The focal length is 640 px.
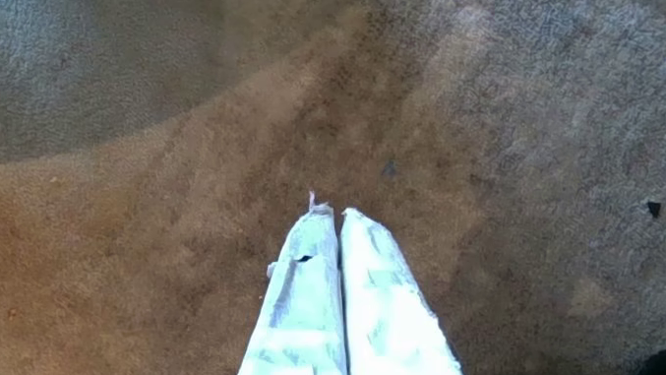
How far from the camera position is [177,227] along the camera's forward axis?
22.40 inches

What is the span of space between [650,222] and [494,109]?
0.572 feet

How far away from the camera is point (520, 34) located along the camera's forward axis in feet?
1.931

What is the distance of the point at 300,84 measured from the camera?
1.891 ft

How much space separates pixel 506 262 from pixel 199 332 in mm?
287

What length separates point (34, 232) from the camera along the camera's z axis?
55.9cm

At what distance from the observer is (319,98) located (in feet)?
1.894

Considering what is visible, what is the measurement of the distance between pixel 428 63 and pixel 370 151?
0.296 feet

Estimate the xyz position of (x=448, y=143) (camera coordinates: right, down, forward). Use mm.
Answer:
(99, -37, 585)

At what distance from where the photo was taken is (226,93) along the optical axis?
0.572 meters

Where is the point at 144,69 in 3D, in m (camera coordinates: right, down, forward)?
(-0.168, -0.103, 0.567)

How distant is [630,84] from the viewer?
0.595 metres

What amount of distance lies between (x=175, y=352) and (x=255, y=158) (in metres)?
0.193

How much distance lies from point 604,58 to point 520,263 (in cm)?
19.1

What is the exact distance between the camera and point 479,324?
0.589 meters

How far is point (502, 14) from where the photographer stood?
58.7cm

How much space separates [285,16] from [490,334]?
33.9cm

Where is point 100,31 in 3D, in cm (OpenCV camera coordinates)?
(-20.5, -13.7, 56.4)
